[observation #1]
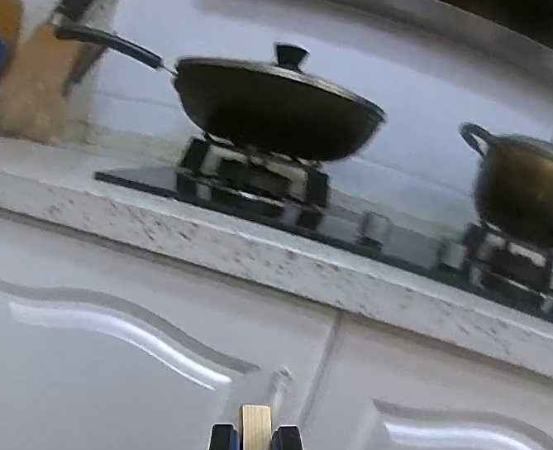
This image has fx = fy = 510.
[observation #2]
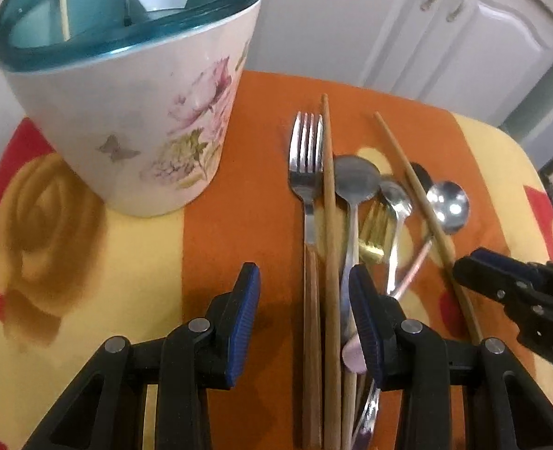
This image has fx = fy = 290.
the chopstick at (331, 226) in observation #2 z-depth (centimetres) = 16
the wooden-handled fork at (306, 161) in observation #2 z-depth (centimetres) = 19
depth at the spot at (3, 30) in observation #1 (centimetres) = 83
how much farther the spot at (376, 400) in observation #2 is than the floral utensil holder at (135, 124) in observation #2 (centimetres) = 4
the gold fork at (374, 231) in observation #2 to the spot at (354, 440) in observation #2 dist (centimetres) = 13
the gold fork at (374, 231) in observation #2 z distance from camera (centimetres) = 17
